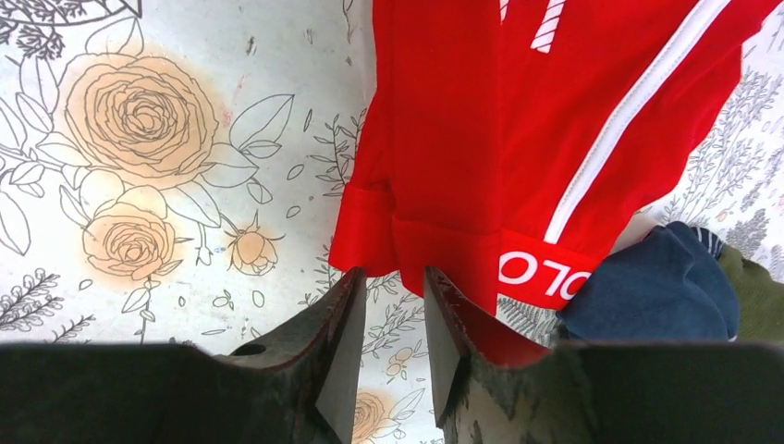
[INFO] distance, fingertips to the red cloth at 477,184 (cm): 5
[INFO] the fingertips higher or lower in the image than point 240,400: higher
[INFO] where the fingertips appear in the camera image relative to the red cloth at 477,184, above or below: below
